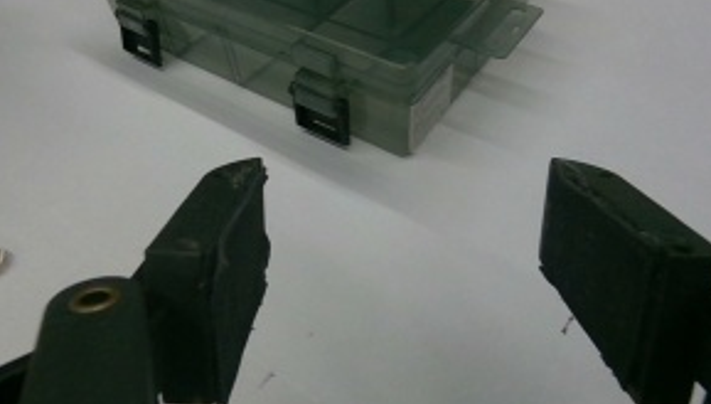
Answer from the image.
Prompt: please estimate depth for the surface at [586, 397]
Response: Around 16.3 cm.

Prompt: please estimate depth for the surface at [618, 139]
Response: Around 22.5 cm.

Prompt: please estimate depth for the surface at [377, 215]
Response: Around 20.9 cm.

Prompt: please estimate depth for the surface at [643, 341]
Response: Around 7.5 cm.

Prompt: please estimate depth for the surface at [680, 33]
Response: Around 26.7 cm.

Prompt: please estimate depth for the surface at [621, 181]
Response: Around 9.0 cm.

